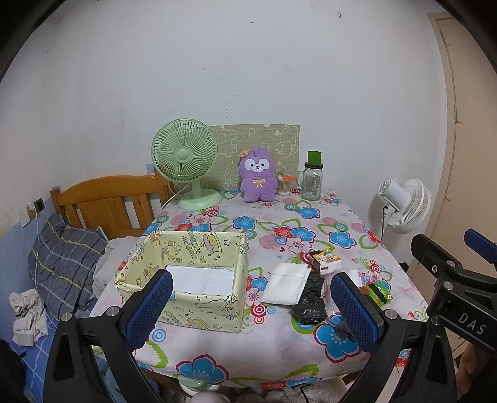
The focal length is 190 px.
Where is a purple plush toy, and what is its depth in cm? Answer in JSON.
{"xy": [256, 168], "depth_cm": 69.6}
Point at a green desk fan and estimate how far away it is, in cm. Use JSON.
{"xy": [185, 146], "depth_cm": 52.7}
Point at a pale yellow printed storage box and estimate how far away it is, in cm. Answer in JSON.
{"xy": [195, 249], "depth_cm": 36.5}
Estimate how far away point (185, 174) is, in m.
0.579
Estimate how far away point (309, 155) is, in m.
0.650
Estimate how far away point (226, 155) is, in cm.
76.8
